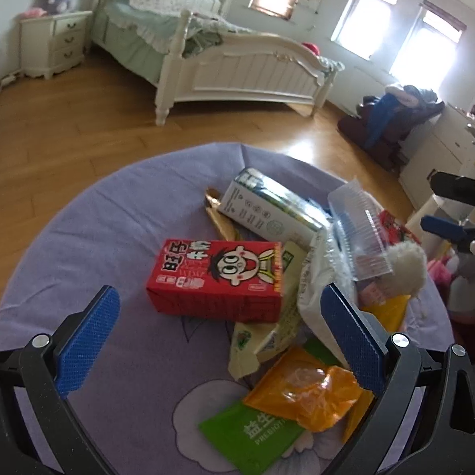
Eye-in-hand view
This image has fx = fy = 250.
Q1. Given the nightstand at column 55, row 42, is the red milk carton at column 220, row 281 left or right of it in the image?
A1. right

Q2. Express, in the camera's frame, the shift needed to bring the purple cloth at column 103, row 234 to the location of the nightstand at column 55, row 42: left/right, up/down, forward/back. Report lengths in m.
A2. 1.262 metres to the left / 1.524 metres up / 1.139 metres forward

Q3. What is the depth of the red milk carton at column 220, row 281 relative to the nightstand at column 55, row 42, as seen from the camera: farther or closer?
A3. closer

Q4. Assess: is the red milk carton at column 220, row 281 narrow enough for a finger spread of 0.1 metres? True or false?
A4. true

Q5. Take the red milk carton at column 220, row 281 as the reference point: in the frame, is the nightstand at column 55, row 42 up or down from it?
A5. up

